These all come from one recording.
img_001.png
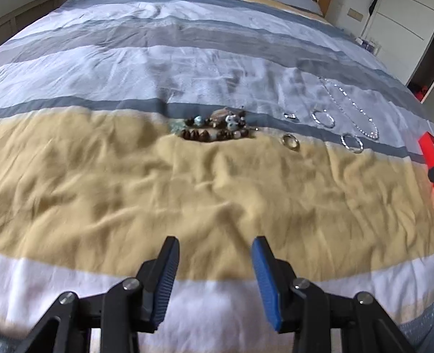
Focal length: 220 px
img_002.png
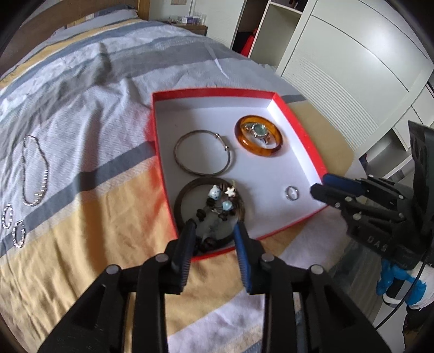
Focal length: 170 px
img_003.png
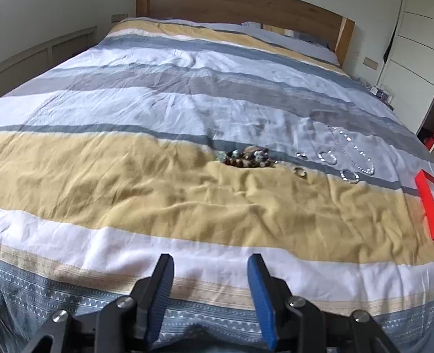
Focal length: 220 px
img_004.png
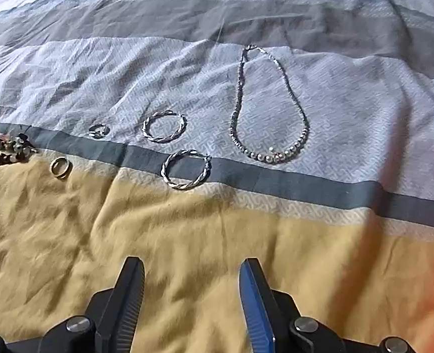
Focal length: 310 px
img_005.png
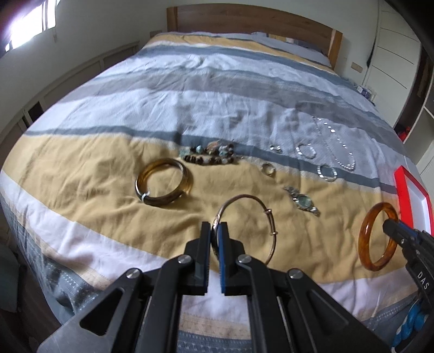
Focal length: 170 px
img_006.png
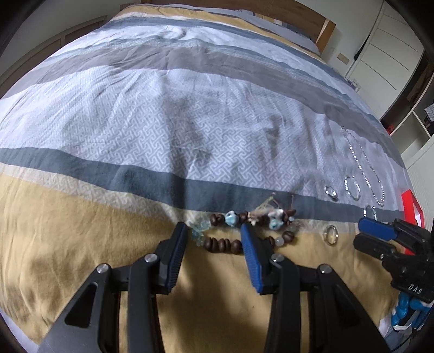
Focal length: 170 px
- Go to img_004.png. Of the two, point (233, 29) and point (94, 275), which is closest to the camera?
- point (94, 275)
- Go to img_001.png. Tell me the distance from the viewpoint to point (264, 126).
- about 256 millimeters
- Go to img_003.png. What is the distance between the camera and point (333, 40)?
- about 1517 millimeters
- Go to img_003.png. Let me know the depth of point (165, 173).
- about 290 millimeters
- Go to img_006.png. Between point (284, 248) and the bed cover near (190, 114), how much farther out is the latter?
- about 42 millimeters
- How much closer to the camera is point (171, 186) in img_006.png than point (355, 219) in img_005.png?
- 72 millimeters
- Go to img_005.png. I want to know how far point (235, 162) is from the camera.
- about 243 millimeters
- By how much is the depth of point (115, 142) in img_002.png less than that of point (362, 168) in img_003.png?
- 217 millimeters
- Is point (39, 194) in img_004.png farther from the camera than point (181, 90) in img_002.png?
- yes
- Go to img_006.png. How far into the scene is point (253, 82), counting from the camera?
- about 231 millimeters
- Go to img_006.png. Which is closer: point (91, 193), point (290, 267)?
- point (290, 267)
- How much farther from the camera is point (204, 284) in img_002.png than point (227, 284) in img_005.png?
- 78 millimeters
